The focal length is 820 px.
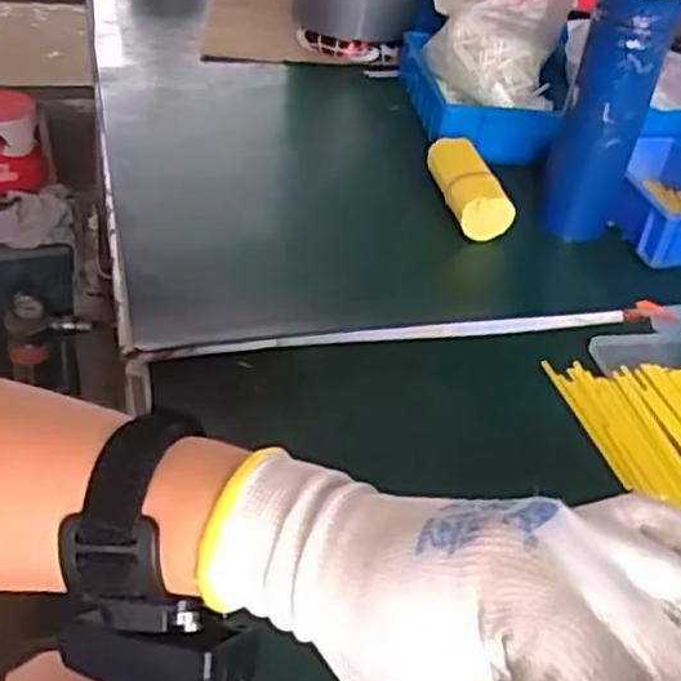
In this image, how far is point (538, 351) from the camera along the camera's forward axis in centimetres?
60.4

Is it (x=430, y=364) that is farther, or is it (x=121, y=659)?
(x=430, y=364)

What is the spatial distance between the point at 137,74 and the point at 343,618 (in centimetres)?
75.2

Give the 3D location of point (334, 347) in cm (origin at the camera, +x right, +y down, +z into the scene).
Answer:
(-0.4, 0.2, 56.7)

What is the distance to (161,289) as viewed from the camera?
57.7 centimetres

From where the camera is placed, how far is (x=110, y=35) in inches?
36.46

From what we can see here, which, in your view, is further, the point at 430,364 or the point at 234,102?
the point at 234,102

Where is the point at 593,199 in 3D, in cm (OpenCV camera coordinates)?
(22.3, -12.7, 71.4)

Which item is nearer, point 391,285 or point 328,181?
point 391,285

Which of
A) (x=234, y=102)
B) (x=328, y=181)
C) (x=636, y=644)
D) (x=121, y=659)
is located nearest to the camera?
(x=636, y=644)

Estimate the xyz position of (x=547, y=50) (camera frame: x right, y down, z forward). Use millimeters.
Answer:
(216, -304, 822)

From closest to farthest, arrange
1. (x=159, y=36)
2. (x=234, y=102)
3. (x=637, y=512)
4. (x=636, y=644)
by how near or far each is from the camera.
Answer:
(x=636, y=644), (x=637, y=512), (x=234, y=102), (x=159, y=36)

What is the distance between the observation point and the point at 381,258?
0.64 m

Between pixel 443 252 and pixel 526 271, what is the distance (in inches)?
2.70

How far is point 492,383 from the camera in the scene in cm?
58.3

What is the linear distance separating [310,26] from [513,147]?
372 mm

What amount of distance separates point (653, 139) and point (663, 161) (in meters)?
0.02

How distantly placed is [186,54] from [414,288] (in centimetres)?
49.5

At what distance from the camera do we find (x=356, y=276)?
24.02 inches

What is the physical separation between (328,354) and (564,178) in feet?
0.95

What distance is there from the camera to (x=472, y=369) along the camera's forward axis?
585 millimetres

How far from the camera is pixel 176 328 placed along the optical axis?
1.795 feet

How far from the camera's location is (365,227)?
2.215 ft
